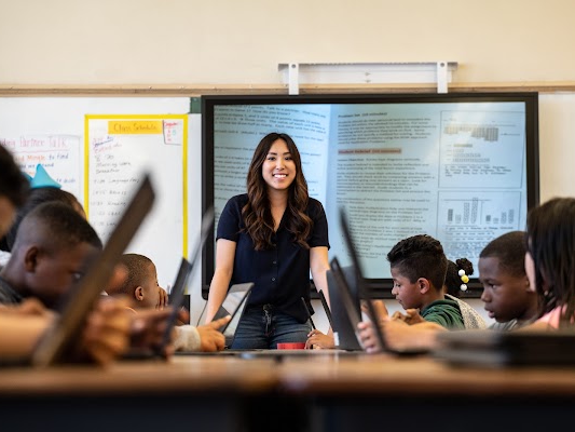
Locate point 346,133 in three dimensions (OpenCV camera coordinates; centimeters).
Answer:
(30, -42, 501)

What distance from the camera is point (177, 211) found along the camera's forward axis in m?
5.02

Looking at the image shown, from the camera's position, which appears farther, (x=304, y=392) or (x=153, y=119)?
(x=153, y=119)

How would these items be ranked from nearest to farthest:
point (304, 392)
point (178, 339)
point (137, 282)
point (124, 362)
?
point (304, 392), point (124, 362), point (178, 339), point (137, 282)

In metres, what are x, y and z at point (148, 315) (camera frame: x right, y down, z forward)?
(-0.23, 0.16, 1.58)

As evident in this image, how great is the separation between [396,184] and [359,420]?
13.4ft

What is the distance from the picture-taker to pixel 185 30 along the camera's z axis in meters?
5.10

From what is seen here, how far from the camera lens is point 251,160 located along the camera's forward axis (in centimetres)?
474

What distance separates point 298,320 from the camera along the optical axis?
4290 millimetres

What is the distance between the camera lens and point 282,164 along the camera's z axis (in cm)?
452

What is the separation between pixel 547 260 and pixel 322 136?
2.92m

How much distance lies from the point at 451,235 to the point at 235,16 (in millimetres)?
1597

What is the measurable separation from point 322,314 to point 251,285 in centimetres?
204

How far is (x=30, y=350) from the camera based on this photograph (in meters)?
1.20

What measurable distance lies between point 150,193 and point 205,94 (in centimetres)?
383

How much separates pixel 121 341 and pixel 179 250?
375 centimetres

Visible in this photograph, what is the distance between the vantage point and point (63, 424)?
951 millimetres

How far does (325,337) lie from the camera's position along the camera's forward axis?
3459 mm

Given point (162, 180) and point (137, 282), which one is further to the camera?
point (162, 180)

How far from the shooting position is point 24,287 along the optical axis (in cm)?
206

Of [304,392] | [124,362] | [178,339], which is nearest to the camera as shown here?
[304,392]

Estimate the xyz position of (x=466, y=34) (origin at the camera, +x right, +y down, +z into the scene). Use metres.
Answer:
(0.94, -0.96, 5.14)

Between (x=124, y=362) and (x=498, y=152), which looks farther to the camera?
(x=498, y=152)
